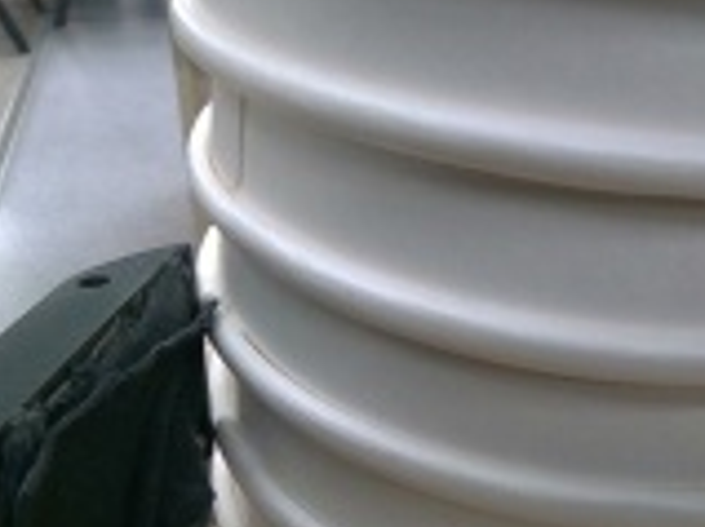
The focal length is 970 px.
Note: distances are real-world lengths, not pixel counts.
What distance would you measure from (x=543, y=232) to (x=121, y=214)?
2.114 m

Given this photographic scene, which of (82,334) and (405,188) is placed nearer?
(405,188)

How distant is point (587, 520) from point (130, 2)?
3.895m

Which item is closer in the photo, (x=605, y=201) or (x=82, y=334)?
(x=605, y=201)

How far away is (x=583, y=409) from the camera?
6.0cm

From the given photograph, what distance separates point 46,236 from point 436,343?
2.054m

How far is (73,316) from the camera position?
0.086 meters

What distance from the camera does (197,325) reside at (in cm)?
9.1

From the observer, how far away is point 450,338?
2.38 inches

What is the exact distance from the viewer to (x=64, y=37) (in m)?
3.345

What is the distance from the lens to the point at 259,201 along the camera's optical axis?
71mm

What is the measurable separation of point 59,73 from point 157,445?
3.070 m

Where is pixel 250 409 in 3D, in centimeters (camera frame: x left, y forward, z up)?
(0.8, 8.2, -1.2)

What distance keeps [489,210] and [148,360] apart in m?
0.038

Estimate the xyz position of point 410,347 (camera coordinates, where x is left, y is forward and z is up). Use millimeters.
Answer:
(-4, 64, -6)

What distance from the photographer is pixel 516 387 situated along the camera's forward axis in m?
0.061

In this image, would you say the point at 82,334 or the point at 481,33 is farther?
the point at 82,334

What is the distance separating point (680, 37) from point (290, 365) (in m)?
0.037

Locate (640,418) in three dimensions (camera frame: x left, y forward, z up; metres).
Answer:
(-0.019, 0.060, -0.010)

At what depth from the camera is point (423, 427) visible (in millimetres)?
66

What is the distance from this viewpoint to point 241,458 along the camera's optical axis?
3.34 inches
